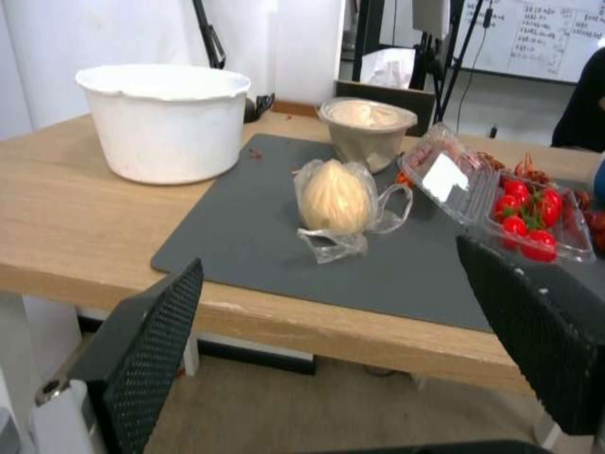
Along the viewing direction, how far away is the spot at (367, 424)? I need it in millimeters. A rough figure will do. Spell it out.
one thousand one hundred four millimetres
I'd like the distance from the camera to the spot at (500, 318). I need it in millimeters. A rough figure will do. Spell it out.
ninety-six millimetres
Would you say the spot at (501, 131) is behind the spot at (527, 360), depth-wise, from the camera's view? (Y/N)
Y
